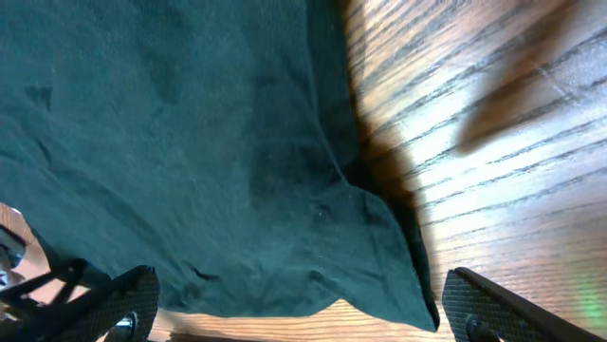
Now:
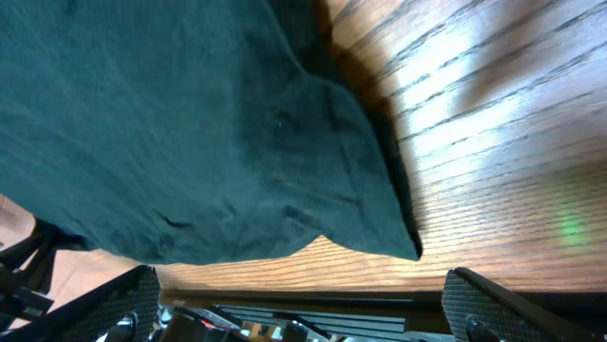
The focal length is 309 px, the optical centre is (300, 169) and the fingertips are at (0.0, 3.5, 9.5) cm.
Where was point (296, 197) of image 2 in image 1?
[324, 266]
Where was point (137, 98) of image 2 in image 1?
[194, 172]
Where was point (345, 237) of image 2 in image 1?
[367, 306]
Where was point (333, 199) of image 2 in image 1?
[359, 274]
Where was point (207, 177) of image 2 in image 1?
[245, 243]
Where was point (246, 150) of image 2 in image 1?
[287, 228]
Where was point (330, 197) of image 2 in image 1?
[357, 272]
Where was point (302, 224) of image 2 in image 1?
[326, 288]
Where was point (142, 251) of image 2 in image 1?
[165, 298]
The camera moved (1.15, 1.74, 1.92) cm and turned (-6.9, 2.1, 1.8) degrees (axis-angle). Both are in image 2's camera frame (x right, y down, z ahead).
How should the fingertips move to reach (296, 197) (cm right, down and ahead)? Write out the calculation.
Match in image 1: (324, 266)
Lens distortion: small
With the camera's turn undone = (324, 266) rotated by (6.9, -2.1, -1.8) degrees = (314, 226)
Shift in y = 226 - 197 = 29 px
Pixels from centre = 226 - 169 = 57 px
Depth = (focal length * move down - pixels from centre * move ahead) / shift = (309 * 1.74 - 57 * 1.92) / 29 = (537.66 - 109.44) / 29 = 428.22 / 29 = 14.8 cm
Right of the camera = (x - centre x) * depth / focal length = (296 - 300) * 14.8 / 309 = -0.2 cm
Down from the camera = (y - centre y) * depth / focal length = (197 - 169) * 14.8 / 309 = 1.3 cm
Offset = (right, down, depth) - fingertips = (-0.2, 1.3, 14.8) - (0.0, 3.5, 9.5) = (-0.2, -2.2, 5.3) cm
Between the fingers? no
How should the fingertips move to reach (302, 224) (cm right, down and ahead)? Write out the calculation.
Match in image 1: (326, 288)
Lens distortion: small
With the camera's turn undone = (326, 288) rotated by (6.9, -2.1, -1.8) degrees = (317, 246)
Shift in y = 246 - 224 = 22 px
Pixels from centre = 246 - 169 = 77 px
Depth = (focal length * move down - pixels from centre * move ahead) / shift = (309 * 1.74 - 77 * 1.92) / 22 = (537.66 - 147.84) / 22 = 389.82 / 22 = 17.7 cm
Right of the camera = (x - centre x) * depth / focal length = (302 - 300) * 17.7 / 309 = 0.1 cm
Down from the camera = (y - centre y) * depth / focal length = (224 - 169) * 17.7 / 309 = 3.2 cm
Offset = (right, down, depth) - fingertips = (0.1, 3.2, 17.7) - (0.0, 3.5, 9.5) = (0.1, -0.3, 8.2) cm
Between the fingers? no
